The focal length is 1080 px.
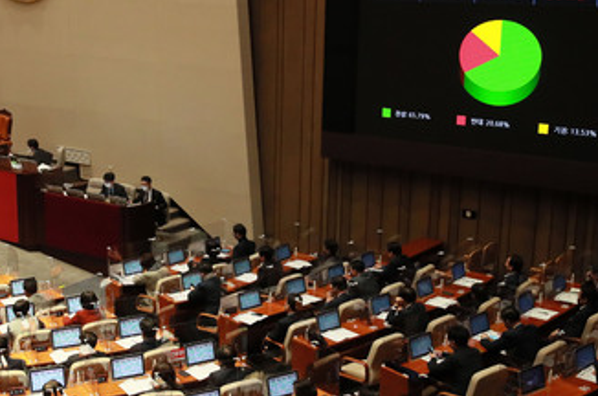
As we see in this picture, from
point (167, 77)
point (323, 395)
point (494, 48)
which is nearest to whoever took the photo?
point (323, 395)

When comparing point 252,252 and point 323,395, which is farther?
point 252,252

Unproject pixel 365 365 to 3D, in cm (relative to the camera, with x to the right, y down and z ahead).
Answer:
(67, 169, 1094)

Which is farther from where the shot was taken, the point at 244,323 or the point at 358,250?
the point at 358,250

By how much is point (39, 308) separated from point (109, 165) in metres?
6.08

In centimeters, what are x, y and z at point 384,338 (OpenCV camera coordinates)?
(83, 138, 1068)

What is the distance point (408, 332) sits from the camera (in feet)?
37.2

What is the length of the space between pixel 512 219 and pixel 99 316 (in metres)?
5.80

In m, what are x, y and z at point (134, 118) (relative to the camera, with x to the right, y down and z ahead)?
(-2.74, -1.33, 17.95)

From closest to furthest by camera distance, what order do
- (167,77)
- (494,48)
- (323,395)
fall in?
(323,395) < (494,48) < (167,77)

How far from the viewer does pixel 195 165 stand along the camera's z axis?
17.5 m

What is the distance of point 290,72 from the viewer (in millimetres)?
16449

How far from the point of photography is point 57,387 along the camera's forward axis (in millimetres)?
9572

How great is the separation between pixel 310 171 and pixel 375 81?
1968 millimetres

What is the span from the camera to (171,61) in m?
17.3

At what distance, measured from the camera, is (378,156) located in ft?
50.8

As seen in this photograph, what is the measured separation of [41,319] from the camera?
1230 centimetres

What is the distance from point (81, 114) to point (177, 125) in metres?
2.15

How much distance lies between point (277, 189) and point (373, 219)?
1.76m

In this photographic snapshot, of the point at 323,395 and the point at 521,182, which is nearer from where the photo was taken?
the point at 323,395

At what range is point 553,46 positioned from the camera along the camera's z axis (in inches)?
546

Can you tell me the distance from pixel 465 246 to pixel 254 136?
12.6 feet

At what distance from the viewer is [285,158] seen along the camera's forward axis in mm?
16828
